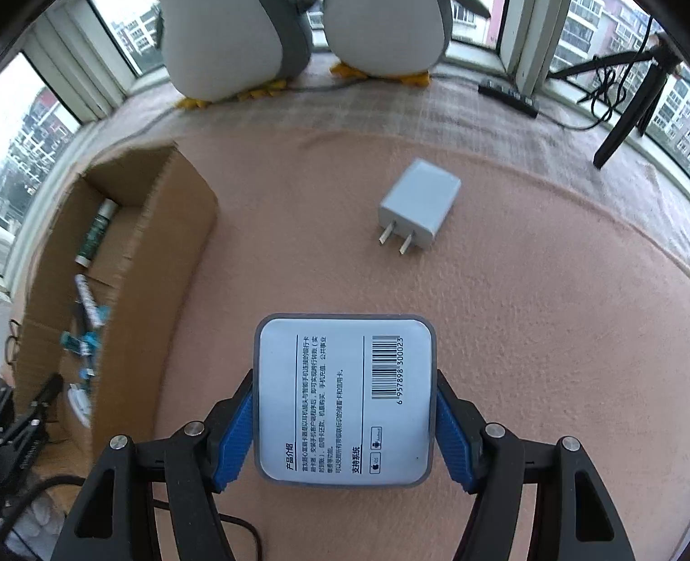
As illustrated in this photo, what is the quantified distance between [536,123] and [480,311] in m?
0.23

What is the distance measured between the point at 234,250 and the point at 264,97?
19.5 centimetres

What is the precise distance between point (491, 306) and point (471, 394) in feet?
0.17

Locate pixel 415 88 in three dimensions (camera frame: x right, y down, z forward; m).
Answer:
(0.072, -0.198, 0.231)

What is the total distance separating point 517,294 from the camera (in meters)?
0.15

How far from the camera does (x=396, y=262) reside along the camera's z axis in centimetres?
16.4

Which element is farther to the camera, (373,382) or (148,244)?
(148,244)

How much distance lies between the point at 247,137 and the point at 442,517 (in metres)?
0.32

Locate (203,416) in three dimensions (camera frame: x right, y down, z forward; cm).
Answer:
(-8.8, 8.3, 14.2)

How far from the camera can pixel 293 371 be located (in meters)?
0.10

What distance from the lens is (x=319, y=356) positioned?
9.7 centimetres

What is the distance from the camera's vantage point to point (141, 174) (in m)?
0.16

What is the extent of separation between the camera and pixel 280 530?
114mm

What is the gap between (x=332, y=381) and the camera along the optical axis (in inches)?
3.73

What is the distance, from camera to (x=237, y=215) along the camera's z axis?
0.19 metres

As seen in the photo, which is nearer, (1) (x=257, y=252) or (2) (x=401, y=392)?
(2) (x=401, y=392)

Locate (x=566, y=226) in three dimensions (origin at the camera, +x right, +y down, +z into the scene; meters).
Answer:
(0.169, -0.045, 0.162)

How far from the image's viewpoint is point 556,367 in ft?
0.43

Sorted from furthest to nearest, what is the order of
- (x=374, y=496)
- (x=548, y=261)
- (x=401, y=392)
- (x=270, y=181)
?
(x=270, y=181), (x=548, y=261), (x=374, y=496), (x=401, y=392)

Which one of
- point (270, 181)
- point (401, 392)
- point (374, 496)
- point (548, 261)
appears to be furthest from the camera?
point (270, 181)

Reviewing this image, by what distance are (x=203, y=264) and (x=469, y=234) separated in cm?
18.0

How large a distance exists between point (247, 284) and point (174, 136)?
23.3cm

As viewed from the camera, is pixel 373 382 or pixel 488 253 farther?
pixel 488 253
